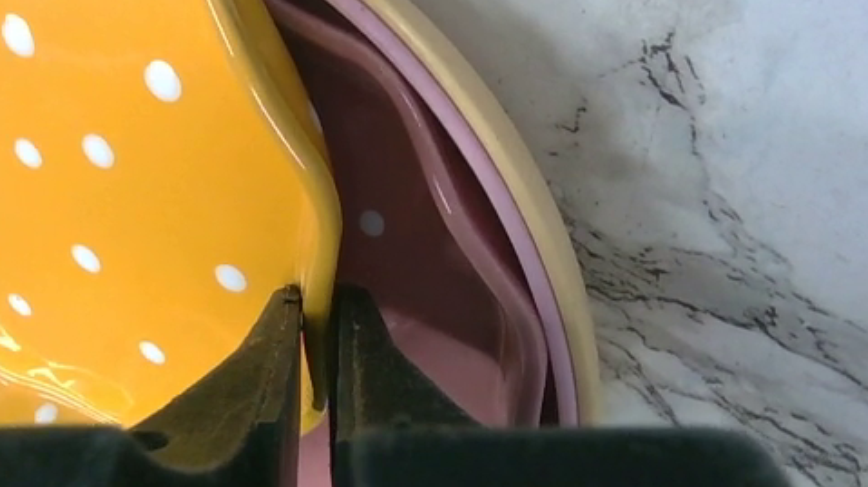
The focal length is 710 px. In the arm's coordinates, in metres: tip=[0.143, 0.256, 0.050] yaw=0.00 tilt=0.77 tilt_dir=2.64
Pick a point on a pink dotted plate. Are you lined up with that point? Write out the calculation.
Pink dotted plate: pixel (408, 261)
Spot straight below the gripper: (368, 278)
Error right in the picture ~ 0.009 m
Error up in the picture ~ 0.007 m
Picture right, in the arm's axes = (cos(yaw), sin(yaw)) = (cos(0.00), sin(0.00)) = (1.000, 0.000)
Picture up, in the arm's axes = (-sin(yaw), cos(yaw)) = (0.000, 1.000)
Move = error right * picture right + error up * picture up = 0.009 * (1.000, 0.000) + 0.007 * (0.000, 1.000) = (0.009, 0.007) m
Target = tip + move = (0.143, 0.256) + (0.009, 0.007) = (0.152, 0.263) m
Distance to move = sqrt(0.009**2 + 0.007**2) = 0.011 m
Lined up (within 0.02 m)? 0.011 < 0.02, so yes
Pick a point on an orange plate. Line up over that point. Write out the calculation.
Orange plate: pixel (9, 98)
Spot straight below the gripper: (368, 278)
Error right in the picture ~ -0.074 m
Error up in the picture ~ 0.036 m
Picture right, in the arm's axes = (cos(yaw), sin(yaw)) = (cos(0.00), sin(0.00)) = (1.000, 0.000)
Picture up, in the arm's axes = (-sin(yaw), cos(yaw)) = (0.000, 1.000)
Move = error right * picture right + error up * picture up = -0.074 * (1.000, 0.000) + 0.036 * (0.000, 1.000) = (-0.074, 0.036) m
Target = tip + move = (0.143, 0.256) + (-0.074, 0.036) = (0.069, 0.292) m
Distance to move = sqrt((-0.074)**2 + 0.036**2) = 0.082 m
Already lined up (within 0.02 m)? 0.082 >= 0.02, so no
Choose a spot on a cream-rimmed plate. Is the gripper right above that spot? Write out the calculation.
Cream-rimmed plate: pixel (508, 198)
Spot straight below the gripper: (368, 278)
Error right in the picture ~ 0.035 m
Error up in the picture ~ 0.035 m
Picture right, in the arm's axes = (cos(yaw), sin(yaw)) = (cos(0.00), sin(0.00)) = (1.000, 0.000)
Picture up, in the arm's axes = (-sin(yaw), cos(yaw)) = (0.000, 1.000)
Move = error right * picture right + error up * picture up = 0.035 * (1.000, 0.000) + 0.035 * (0.000, 1.000) = (0.035, 0.035) m
Target = tip + move = (0.143, 0.256) + (0.035, 0.035) = (0.178, 0.291) m
Distance to move = sqrt(0.035**2 + 0.035**2) = 0.049 m
Lined up (within 0.02 m)? 0.049 >= 0.02, so no
